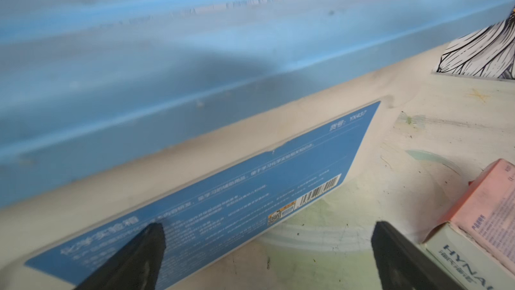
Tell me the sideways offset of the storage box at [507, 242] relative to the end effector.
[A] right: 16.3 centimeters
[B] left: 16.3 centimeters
[A]
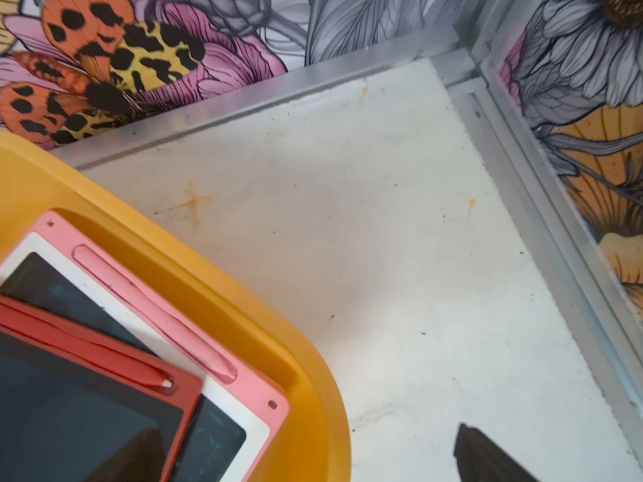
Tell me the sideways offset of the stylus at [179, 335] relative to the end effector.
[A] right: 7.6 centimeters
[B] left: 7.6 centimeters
[B]
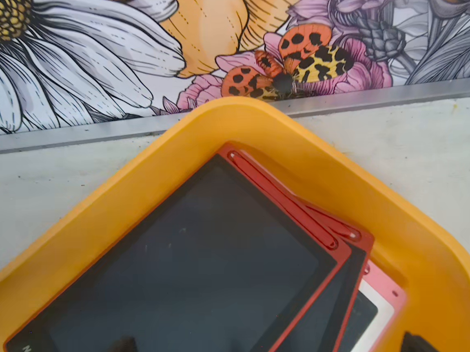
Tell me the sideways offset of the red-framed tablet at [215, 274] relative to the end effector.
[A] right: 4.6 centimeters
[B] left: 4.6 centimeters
[B]
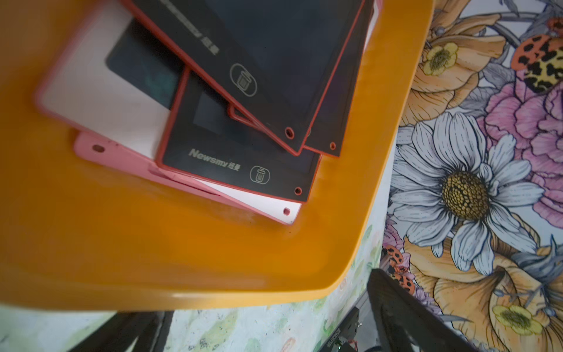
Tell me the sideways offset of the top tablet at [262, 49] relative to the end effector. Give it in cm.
left: 0.8 centimeters
